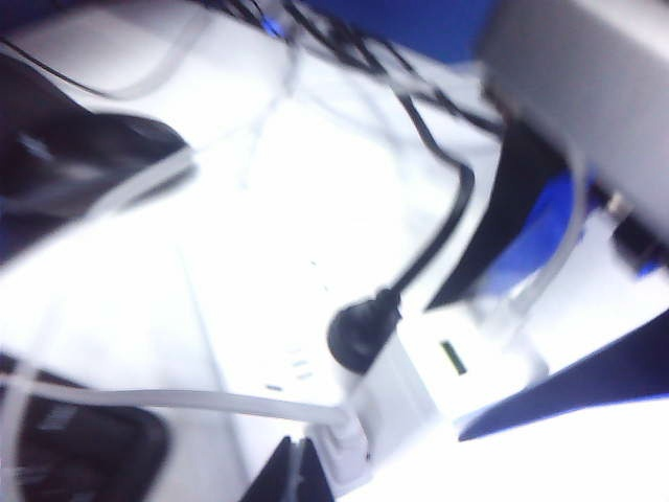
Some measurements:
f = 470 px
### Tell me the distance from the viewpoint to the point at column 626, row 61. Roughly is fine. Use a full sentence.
The distance from the camera to the point at column 626, row 61 is 0.07 metres.

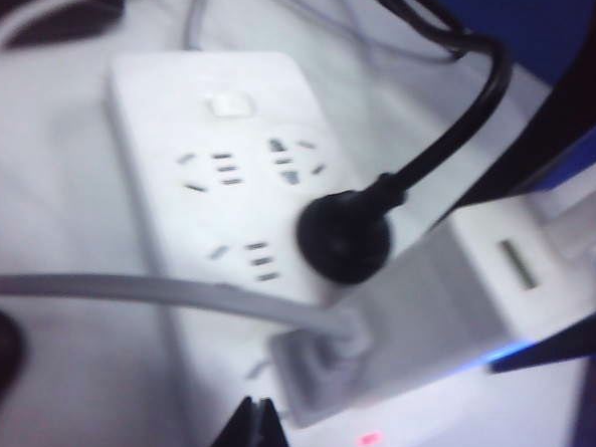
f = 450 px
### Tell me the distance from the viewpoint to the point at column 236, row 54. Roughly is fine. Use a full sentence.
The distance from the camera to the point at column 236, row 54 is 0.22 metres.

